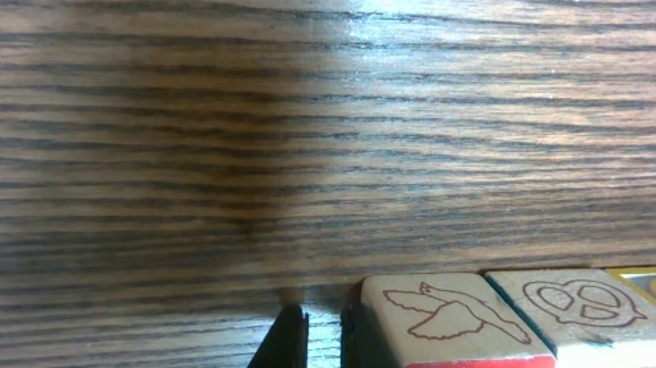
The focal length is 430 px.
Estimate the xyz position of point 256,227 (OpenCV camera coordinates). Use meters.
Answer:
(-0.016, 0.009, 0.095)

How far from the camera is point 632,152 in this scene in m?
0.102

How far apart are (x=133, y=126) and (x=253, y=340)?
57 mm

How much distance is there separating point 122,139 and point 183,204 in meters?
0.018

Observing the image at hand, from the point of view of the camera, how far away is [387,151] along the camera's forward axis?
3.70 inches

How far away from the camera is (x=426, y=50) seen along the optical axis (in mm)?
88

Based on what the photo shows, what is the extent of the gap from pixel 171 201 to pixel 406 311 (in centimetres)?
5.4

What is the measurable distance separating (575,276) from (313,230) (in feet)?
0.214

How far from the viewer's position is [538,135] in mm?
97

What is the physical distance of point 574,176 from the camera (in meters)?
0.102

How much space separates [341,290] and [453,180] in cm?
3.7

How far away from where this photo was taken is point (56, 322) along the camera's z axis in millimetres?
96

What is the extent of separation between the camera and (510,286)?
0.326ft

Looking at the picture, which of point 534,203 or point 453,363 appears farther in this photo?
point 534,203

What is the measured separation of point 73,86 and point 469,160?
0.084 m

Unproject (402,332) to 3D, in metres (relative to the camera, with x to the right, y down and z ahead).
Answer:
(0.014, 0.029, 0.084)

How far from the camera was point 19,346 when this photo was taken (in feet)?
0.316

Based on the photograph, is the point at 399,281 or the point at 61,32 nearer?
the point at 61,32

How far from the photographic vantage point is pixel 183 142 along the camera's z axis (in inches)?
3.45

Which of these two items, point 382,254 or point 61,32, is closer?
point 61,32

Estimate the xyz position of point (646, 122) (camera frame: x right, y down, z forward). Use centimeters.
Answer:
(7.4, -1.4, 10.0)
